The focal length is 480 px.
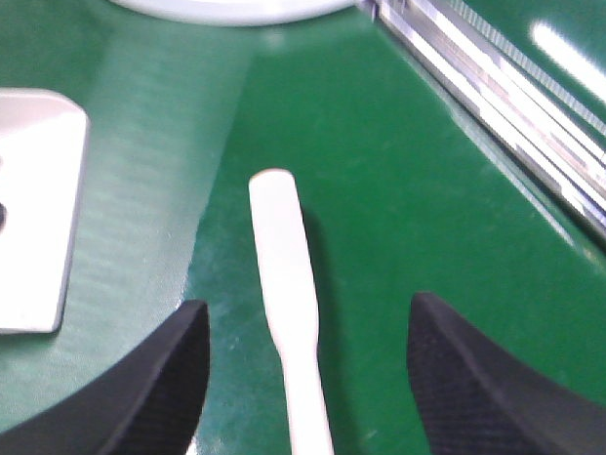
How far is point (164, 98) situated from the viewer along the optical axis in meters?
0.498

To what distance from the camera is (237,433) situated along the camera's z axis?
354mm

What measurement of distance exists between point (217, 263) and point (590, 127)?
15.46 inches

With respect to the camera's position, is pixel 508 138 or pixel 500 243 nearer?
pixel 500 243

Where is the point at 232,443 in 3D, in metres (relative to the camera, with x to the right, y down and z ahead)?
(-0.050, 0.154, 0.351)

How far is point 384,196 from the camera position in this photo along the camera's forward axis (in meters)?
0.445

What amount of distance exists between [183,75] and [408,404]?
388 millimetres

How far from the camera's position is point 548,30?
0.548 m

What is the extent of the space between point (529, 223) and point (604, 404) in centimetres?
15.4

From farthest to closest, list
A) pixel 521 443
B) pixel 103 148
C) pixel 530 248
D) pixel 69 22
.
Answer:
pixel 69 22 > pixel 103 148 > pixel 530 248 > pixel 521 443

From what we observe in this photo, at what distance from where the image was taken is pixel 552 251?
42.0cm

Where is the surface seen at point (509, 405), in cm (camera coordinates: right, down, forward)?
(3.0, 2.6, 7.1)

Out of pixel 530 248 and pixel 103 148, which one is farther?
pixel 103 148

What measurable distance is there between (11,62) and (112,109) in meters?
0.139

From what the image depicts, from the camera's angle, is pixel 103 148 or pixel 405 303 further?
pixel 103 148

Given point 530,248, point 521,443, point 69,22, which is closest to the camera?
point 521,443

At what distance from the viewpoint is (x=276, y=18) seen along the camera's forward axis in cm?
53.8

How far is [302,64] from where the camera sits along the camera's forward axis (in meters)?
0.520

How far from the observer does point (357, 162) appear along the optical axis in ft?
1.519

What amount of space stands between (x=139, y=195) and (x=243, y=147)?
0.108 m

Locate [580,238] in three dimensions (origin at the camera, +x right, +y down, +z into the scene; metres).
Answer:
(0.244, 0.010, 0.426)

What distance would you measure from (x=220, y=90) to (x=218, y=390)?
0.984 feet

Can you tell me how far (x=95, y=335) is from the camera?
38.6 cm
